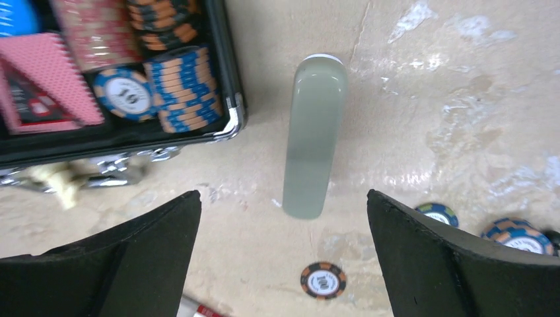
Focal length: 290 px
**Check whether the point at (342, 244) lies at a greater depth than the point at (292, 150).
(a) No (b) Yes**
b

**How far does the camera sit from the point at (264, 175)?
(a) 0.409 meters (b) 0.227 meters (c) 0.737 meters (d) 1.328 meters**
b

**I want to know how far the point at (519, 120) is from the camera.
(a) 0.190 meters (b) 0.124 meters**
a

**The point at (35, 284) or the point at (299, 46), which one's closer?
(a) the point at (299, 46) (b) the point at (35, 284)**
b

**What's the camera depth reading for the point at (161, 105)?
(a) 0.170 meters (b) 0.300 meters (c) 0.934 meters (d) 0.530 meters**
a

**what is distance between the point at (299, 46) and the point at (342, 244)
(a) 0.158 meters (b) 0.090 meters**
a

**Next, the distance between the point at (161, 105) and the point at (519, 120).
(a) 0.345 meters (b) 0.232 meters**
b

